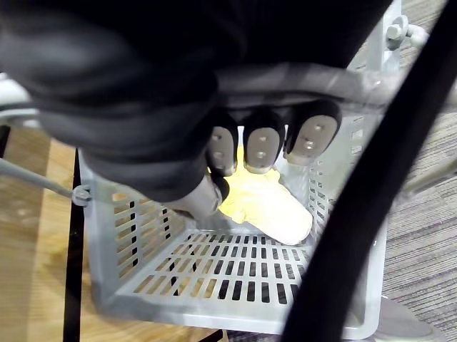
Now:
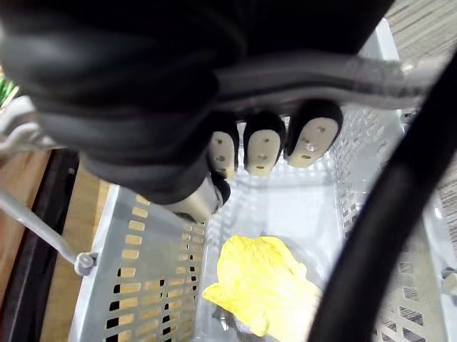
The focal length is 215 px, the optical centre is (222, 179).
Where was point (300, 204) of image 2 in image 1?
hidden
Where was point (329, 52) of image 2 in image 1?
on the gripper
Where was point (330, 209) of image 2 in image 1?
hidden
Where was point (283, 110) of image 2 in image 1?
on the gripper
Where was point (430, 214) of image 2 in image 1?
[379, 68]
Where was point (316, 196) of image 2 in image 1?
hidden
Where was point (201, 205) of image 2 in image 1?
on the gripper
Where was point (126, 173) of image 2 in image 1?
on the gripper
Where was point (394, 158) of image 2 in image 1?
on the gripper
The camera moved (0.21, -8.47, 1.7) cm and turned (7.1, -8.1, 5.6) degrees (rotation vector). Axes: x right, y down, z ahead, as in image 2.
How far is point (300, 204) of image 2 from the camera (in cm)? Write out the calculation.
Same point in image 1: hidden, so can't triangulate
Depth ≈ 31.5 cm
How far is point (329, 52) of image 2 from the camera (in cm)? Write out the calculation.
Same point in image 1: it moves with the camera, so can't triangulate
Depth ≈ 6.4 cm
